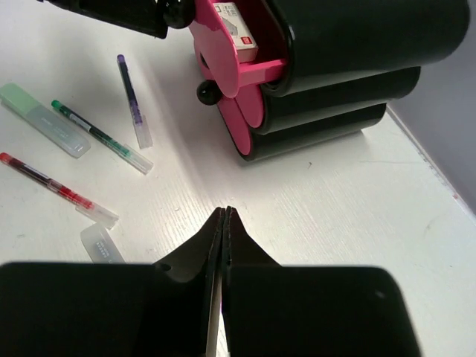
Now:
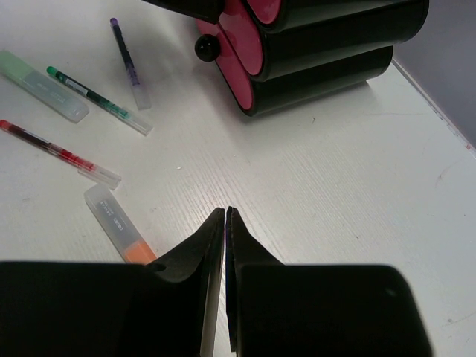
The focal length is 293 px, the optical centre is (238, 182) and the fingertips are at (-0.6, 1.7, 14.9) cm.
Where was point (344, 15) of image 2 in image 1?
[342, 82]
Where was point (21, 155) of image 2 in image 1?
[20, 190]
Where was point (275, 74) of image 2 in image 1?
[275, 128]
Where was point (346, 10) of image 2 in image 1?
[345, 78]
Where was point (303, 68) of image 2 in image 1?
[302, 123]
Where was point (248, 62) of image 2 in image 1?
[248, 115]
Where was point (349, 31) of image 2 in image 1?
[347, 92]
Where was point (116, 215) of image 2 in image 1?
[111, 257]
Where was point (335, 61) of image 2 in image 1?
[331, 116]
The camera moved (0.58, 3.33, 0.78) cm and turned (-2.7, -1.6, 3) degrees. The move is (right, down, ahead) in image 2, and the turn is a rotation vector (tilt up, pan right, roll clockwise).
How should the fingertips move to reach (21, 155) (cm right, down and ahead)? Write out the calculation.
In image 1: (20, 190)
Lens distortion: small
With the camera's turn undone = (20, 190) rotated by (2.7, 1.6, -3) degrees = (33, 187)
Parallax in y = 187 − 155 = 32 px
Pixels from centre = 187 − 182 = 5 px
Depth = (focal length × move down − pixels from centre × move ahead) ÷ parallax = (293 × 3.33 − 5 × 0.78) ÷ 32 = (975.69 − 3.9) ÷ 32 = 971.79 ÷ 32 = 30.4 cm
Right of the camera ≈ -22.8 cm
Down from the camera ≈ -2.9 cm
Offset = (right, down, depth) − fingertips = (-22.8, -2.9, 30.4) − (-0.6, 1.7, 14.9) = (-22.2, -4.6, 15.5) cm
Between the fingers? no
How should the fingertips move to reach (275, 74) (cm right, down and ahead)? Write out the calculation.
In image 1: (275, 128)
Lens distortion: small
With the camera's turn undone = (275, 128) rotated by (2.7, 1.6, -3) degrees = (280, 111)
Parallax in y = 111 − 74 = 37 px
Pixels from centre = 111 − 182 = -71 px
Depth = (focal length × move down − pixels from centre × move ahead) ÷ parallax = (293 × 3.33 − (-71) × 0.78) ÷ 37 = (975.69 − (-55.38)) ÷ 37 = 1031.07 ÷ 37 = 27.9 cm
Right of the camera ≈ 3.6 cm
Down from the camera ≈ -10.4 cm
Offset = (right, down, depth) − fingertips = (3.6, -10.4, 27.9) − (-0.6, 1.7, 14.9) = (4.2, -12.1, 13.0) cm
Between the fingers? no
